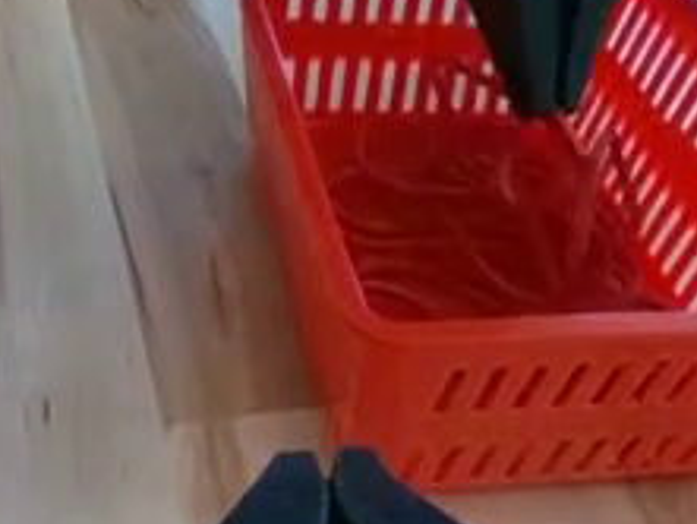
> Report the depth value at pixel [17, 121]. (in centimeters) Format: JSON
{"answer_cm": 27.3}
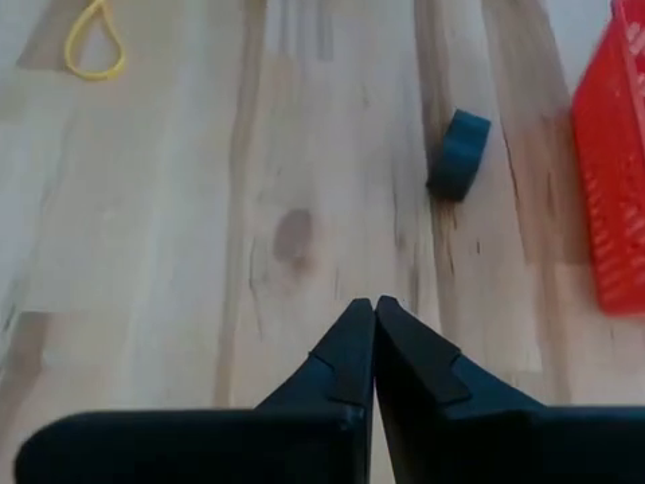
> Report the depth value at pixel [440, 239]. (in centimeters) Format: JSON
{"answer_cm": 20.5}
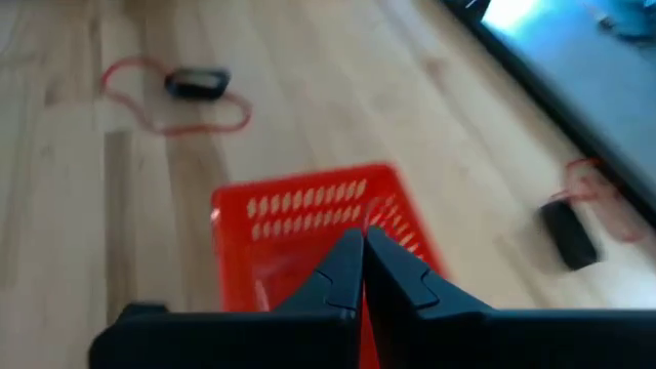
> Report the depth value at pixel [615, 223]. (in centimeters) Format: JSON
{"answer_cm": 28.1}
